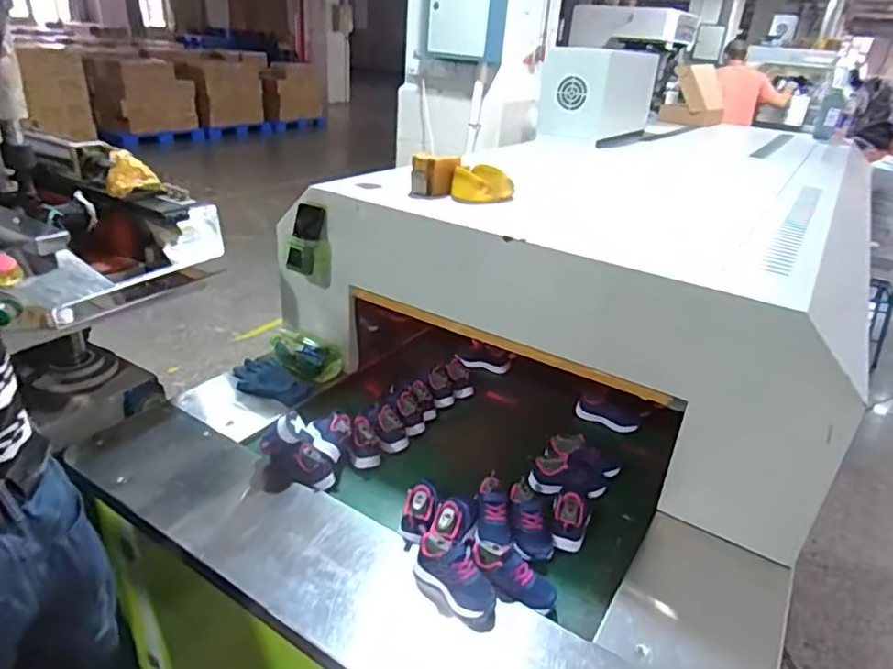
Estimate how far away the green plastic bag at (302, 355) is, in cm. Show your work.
Edge pixels: (270, 339), (341, 373)
True size ~ 20.2 cm
Apparent size = sqrt((341 - 270)**2 + (373 - 339)**2) = 79 px
Focal length ~ 590 px
Depth = focal length * true size / apparent size = 590 * 20.2 / 79 = 150.9 cm
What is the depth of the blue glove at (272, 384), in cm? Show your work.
Edge pixels: (241, 363), (299, 403)
True size ~ 17.4 cm
Apparent size = sqrt((299 - 241)**2 + (403 - 363)**2) = 70 px
Depth = focal length * true size / apparent size = 590 * 17.4 / 70 = 146.7 cm
